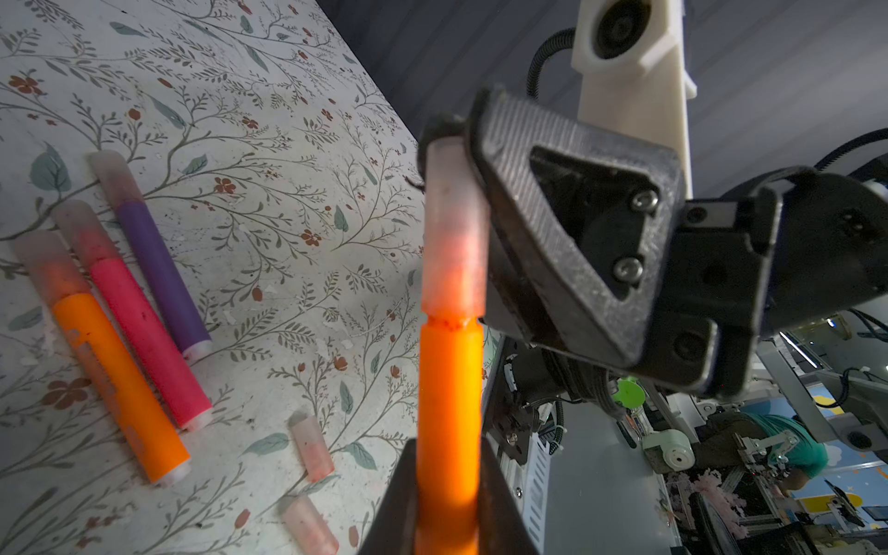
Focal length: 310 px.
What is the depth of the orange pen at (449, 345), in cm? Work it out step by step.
Actual span ≈ 1.4 cm
Edges: (419, 345), (482, 347)
Span in pixels = √((482 - 419)² + (347 - 345)²) = 63 px
Depth = focal length · actual span / span in pixels = 310 · 1.4 / 63 = 6.9 cm
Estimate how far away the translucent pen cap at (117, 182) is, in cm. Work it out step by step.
Actual span ≈ 3.5 cm
Edges: (101, 150), (127, 202)
Span in pixels = √((127 - 101)² + (202 - 150)²) = 58 px
Depth = focal length · actual span / span in pixels = 310 · 3.5 / 58 = 18.7 cm
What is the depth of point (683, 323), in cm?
9.0
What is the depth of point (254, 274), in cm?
23.7
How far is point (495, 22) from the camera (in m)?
0.536
